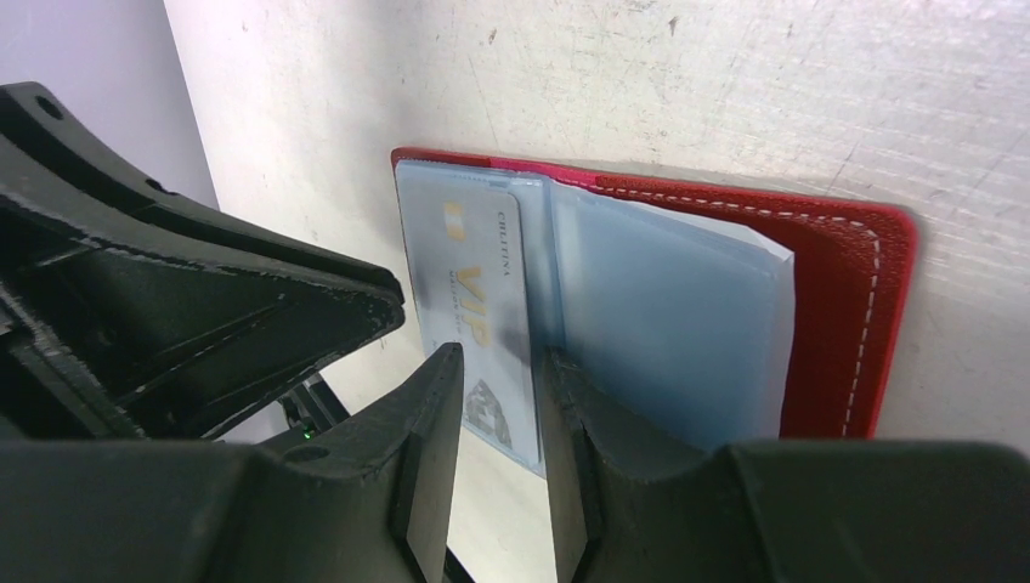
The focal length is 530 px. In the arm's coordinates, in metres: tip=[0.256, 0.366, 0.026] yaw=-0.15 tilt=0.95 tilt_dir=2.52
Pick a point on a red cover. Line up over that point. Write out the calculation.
Red cover: at (849, 237)
Where the gripper would land: (516, 347)
Error right in the image ≈ 0.072 m
Error up in the image ≈ 0.055 m
Image right, in the arm's axes = (cos(yaw), sin(yaw)) = (cos(-0.15), sin(-0.15)) = (0.989, -0.149)
Image up, in the arm's axes = (-sin(yaw), cos(yaw)) = (0.149, 0.989)
Move = error right × image right + error up × image up = 0.072 × (0.989, -0.149) + 0.055 × (0.149, 0.989) = (0.079, 0.044) m
New position = tip + move = (0.256, 0.366) + (0.079, 0.044) = (0.335, 0.410) m
Distance to move = √(0.079² + 0.044²) = 0.090 m
Already lined up (within 0.02 m)? 0.090 ≥ 0.02, so no
